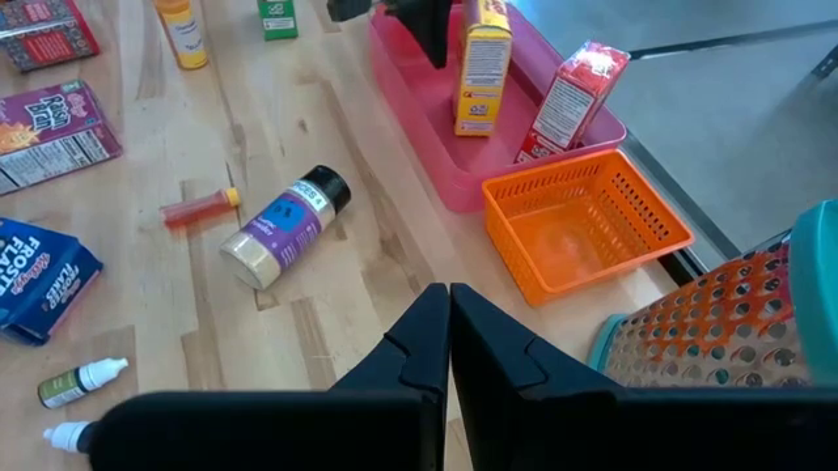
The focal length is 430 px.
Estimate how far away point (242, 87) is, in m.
0.48
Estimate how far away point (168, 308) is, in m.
0.33
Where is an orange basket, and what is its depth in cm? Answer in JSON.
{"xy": [580, 220], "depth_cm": 42.4}
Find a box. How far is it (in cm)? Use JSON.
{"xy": [56, 135], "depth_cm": 36.4}
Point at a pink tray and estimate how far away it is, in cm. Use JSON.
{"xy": [487, 158], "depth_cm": 45.8}
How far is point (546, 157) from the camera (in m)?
0.38
